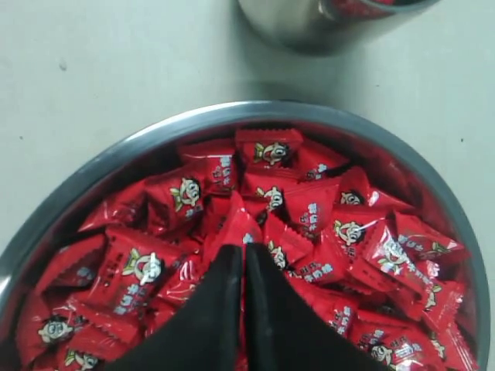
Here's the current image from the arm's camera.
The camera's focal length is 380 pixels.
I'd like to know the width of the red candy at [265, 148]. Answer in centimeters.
2.6 cm

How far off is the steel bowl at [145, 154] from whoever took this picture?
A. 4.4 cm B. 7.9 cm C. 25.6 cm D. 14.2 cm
D

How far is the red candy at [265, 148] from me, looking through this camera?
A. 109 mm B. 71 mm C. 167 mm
C

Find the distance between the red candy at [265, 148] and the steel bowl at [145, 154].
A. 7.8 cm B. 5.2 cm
B

